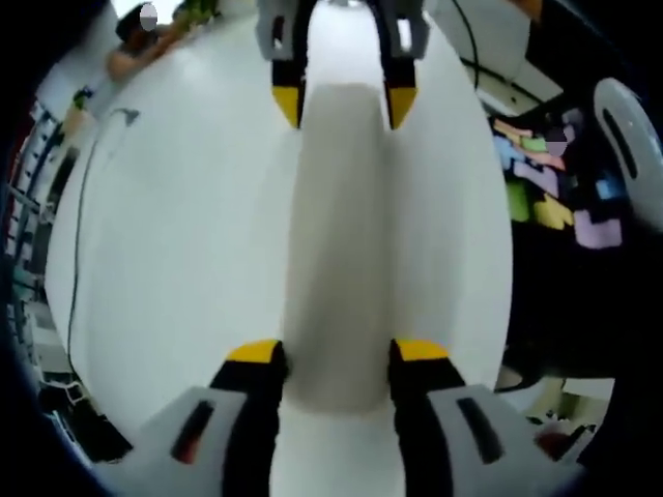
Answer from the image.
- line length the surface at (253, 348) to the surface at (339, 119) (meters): 0.142
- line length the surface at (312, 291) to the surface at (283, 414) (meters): 0.099
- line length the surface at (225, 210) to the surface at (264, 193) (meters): 0.035
